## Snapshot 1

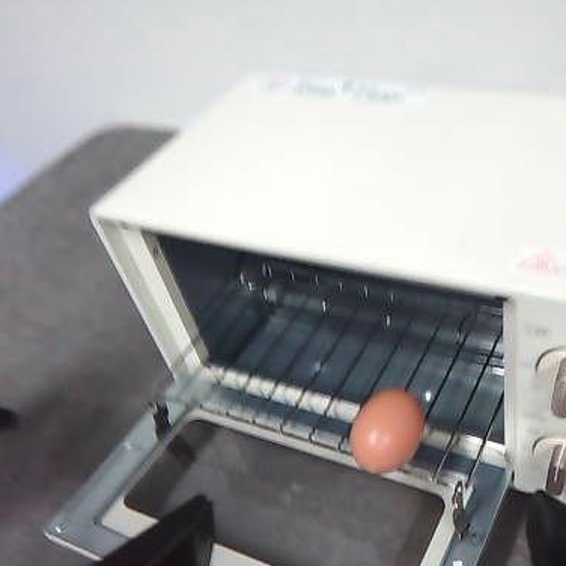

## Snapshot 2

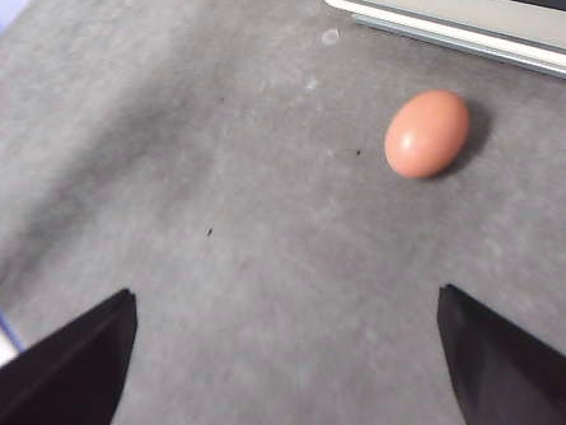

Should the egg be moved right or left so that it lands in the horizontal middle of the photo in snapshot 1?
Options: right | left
left
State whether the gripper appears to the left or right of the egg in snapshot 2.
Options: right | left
left
